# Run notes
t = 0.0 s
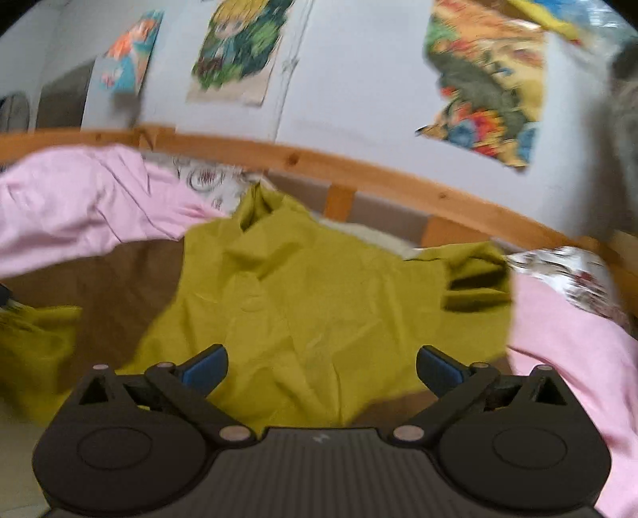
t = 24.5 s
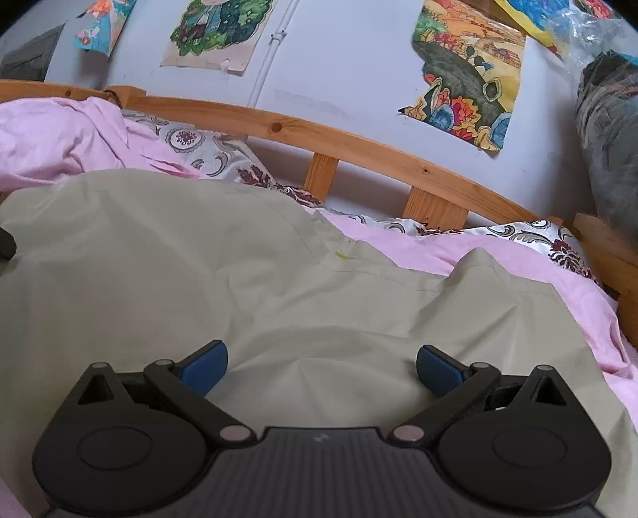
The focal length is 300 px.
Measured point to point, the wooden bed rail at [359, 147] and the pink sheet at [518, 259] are 0.315 m apart.
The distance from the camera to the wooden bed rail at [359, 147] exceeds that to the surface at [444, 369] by 0.372 m.
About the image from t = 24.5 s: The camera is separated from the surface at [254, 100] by 0.523 m.
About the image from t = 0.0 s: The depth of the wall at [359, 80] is 0.486 m.
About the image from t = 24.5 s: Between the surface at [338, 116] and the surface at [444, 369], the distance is 0.543 m.
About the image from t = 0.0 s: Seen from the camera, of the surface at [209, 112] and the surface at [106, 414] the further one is the surface at [209, 112].
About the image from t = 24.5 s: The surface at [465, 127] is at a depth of 0.488 m.
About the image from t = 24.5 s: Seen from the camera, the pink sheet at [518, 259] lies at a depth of 0.317 m.
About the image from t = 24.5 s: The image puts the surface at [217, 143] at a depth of 0.453 m.
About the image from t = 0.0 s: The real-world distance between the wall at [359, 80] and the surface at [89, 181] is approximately 0.510 m.
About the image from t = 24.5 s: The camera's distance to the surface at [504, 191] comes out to 0.514 m.
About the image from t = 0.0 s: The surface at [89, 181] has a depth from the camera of 0.318 m.
